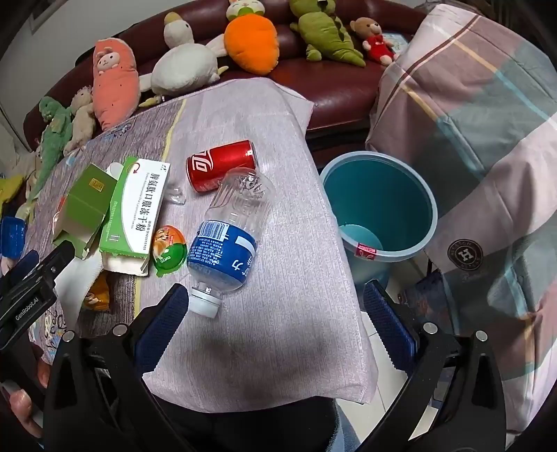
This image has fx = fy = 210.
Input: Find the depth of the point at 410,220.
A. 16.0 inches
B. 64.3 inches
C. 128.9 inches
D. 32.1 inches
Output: A
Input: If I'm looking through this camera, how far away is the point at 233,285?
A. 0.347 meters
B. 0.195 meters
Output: B
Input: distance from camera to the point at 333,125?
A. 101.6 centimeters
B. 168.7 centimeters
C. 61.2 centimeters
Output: C
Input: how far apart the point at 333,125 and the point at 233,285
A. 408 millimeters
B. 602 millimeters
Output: B
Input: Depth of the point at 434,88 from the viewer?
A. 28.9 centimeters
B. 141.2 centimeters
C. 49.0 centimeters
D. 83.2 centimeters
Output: A
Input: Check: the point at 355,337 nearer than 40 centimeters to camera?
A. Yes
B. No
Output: A
